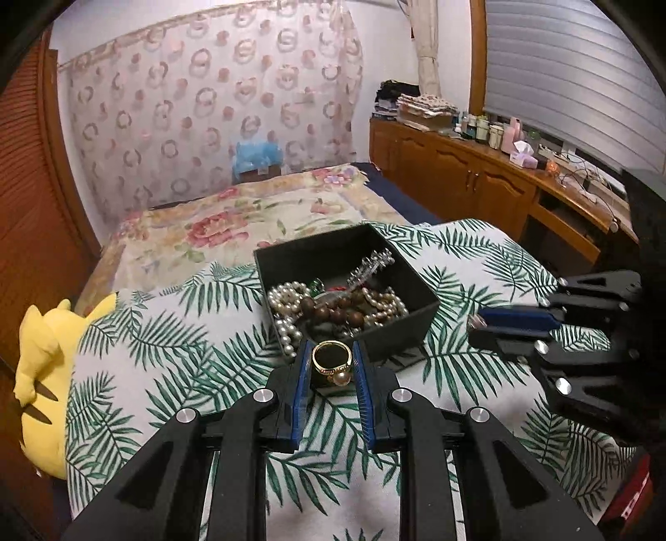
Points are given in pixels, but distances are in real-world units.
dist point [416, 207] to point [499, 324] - 1022 mm
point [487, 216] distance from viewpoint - 1189 mm
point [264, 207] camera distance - 1060 mm
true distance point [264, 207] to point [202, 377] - 971 mm
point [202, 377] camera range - 203 mm
